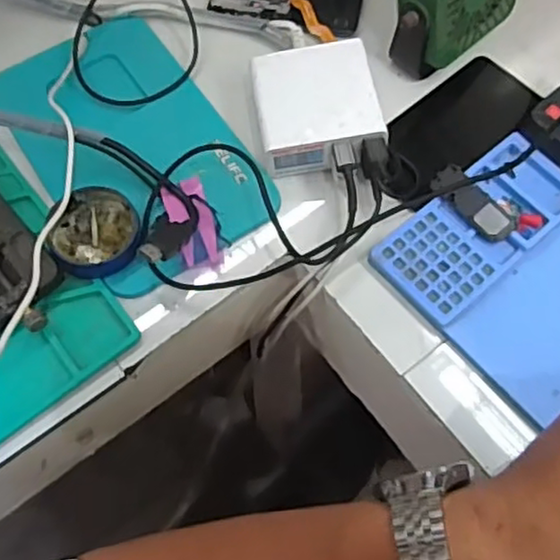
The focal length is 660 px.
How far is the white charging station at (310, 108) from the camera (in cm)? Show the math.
Edges: (255, 119), (378, 97)
Actual size ≈ 9.1 cm
Size in the image = √((378 - 255)² + (119 - 97)²) = 125 px
Depth = focal length × actual size / size in the image = 660 × 9.1 / 125 = 48.0 cm
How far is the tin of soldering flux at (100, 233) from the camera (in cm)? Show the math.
Edges: (49, 234), (141, 234)
Actual size ≈ 6.2 cm
Size in the image = 141 - 49 = 92 px
Depth = focal length × actual size / size in the image = 660 × 6.2 / 92 = 44.5 cm
